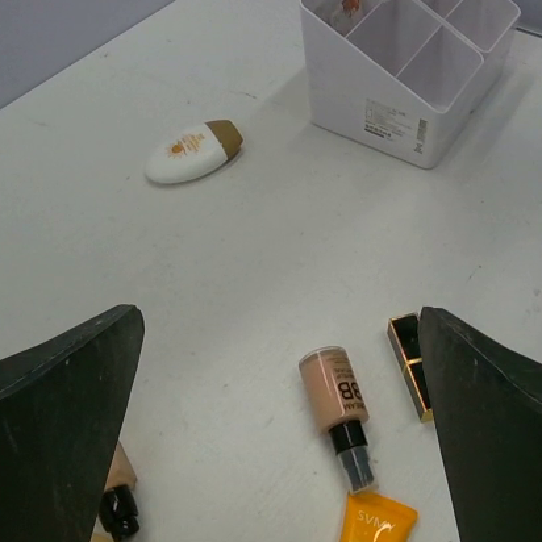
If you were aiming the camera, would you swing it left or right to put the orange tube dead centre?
Right.

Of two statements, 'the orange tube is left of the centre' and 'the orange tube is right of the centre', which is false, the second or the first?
The first.

